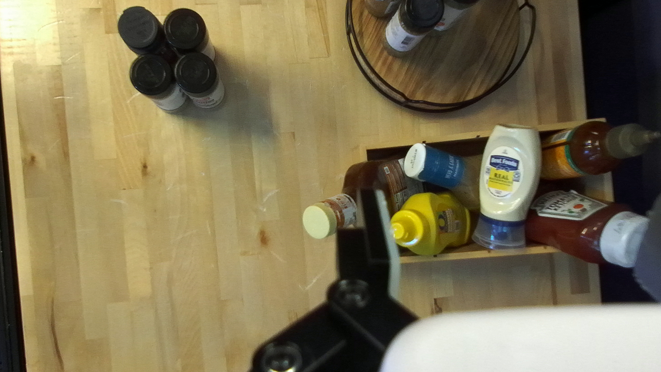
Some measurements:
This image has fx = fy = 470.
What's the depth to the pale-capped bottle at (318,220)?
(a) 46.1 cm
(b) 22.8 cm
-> a
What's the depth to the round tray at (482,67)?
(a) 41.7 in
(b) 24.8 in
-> b
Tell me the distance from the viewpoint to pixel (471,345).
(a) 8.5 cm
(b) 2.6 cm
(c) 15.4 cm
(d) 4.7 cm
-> a
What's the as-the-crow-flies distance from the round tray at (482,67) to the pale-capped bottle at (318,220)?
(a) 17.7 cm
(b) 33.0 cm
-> b
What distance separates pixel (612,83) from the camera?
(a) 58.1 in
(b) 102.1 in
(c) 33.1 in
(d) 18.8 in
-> c
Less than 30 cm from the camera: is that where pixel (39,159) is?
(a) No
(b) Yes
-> a
